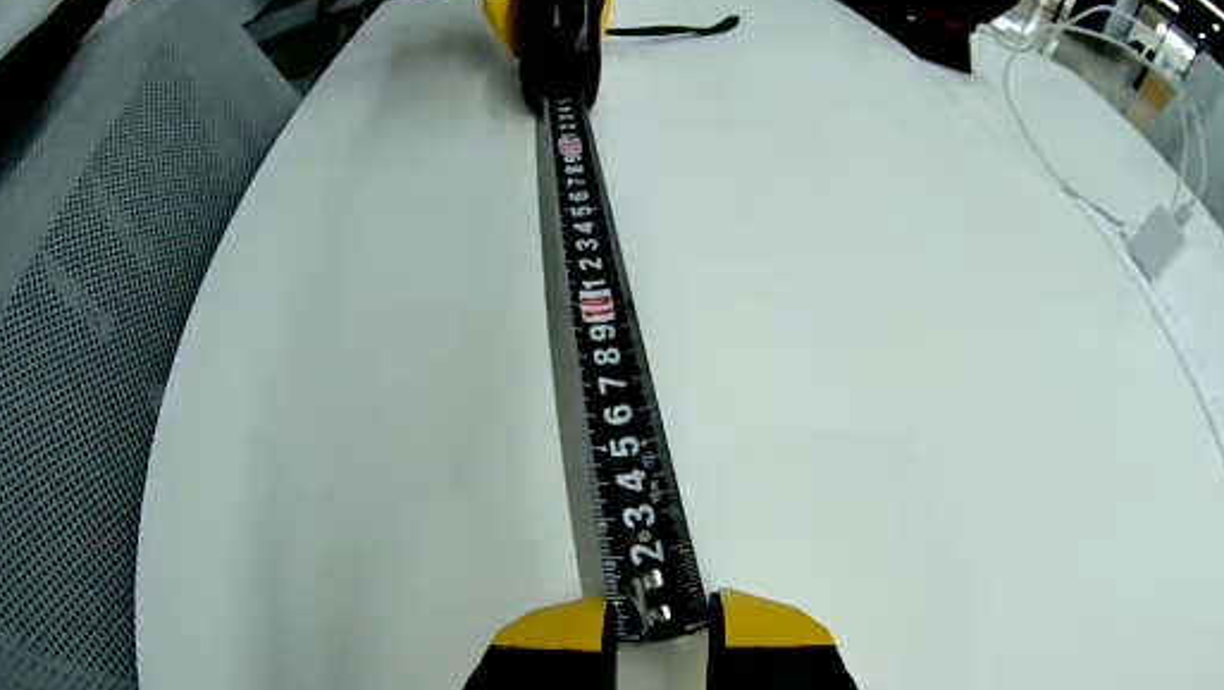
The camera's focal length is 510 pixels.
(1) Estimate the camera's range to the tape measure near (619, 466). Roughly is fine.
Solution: 14 centimetres
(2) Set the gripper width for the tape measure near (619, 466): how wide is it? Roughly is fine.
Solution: 3 centimetres
